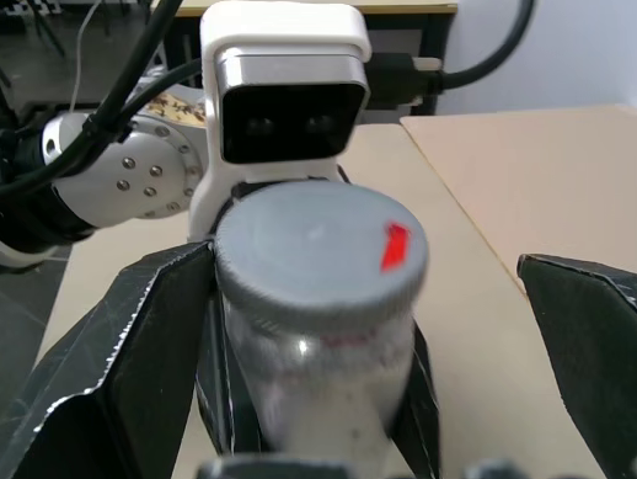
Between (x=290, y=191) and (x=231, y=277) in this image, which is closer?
(x=231, y=277)

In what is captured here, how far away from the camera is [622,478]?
2.75 inches

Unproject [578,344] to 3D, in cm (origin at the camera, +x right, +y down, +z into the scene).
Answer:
(4.4, 1.8, 8.1)

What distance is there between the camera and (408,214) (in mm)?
116

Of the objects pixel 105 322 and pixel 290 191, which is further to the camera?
pixel 290 191

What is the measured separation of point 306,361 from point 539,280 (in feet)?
0.156

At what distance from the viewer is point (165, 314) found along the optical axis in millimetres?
73

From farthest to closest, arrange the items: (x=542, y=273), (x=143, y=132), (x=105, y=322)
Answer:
(x=143, y=132)
(x=542, y=273)
(x=105, y=322)

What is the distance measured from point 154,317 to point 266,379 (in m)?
0.038

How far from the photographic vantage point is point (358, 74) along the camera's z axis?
0.131 m

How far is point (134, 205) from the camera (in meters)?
0.233

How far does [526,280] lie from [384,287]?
0.032 metres

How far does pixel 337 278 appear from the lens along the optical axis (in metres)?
0.090

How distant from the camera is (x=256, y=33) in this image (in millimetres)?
126

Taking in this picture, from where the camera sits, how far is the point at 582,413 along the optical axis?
0.265 ft

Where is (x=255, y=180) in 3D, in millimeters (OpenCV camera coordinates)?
(-21, -20, 166)

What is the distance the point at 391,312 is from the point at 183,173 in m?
0.161

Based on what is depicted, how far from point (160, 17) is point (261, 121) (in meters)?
0.042

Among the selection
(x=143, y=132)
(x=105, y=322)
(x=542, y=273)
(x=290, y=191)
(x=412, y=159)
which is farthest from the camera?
(x=412, y=159)

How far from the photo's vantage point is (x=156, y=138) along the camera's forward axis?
213 mm

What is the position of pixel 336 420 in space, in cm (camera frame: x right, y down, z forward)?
(0.4, 3.7, 10.2)

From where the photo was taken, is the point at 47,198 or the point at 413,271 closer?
the point at 413,271

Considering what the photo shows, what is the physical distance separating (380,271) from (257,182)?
8.7 cm
